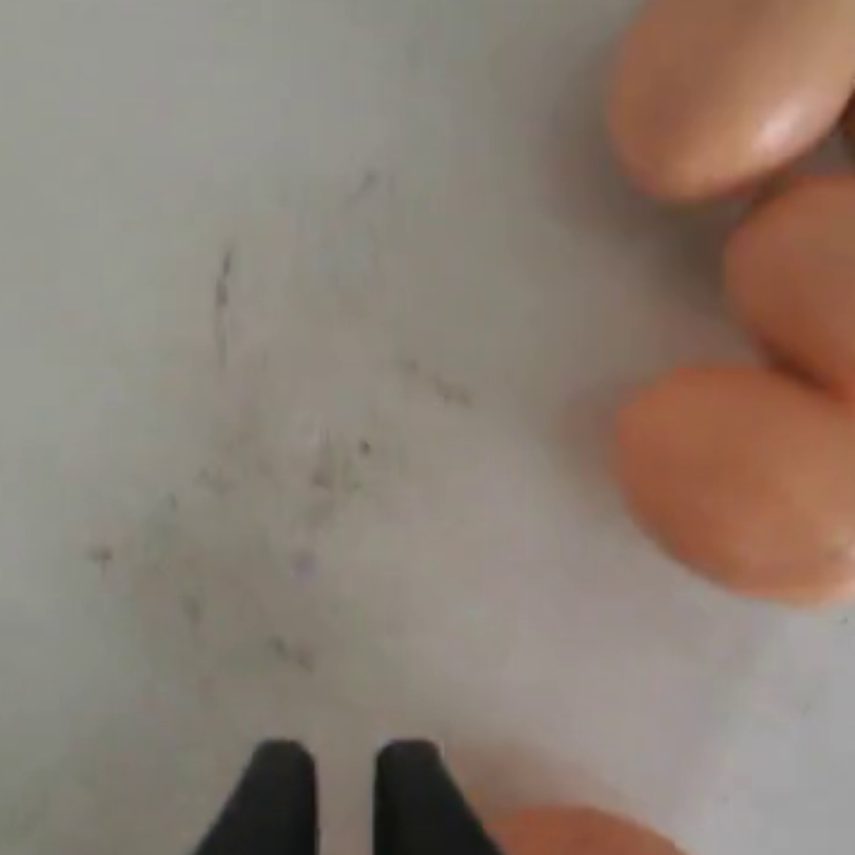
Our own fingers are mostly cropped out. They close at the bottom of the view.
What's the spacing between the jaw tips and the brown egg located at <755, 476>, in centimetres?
12.3 centimetres

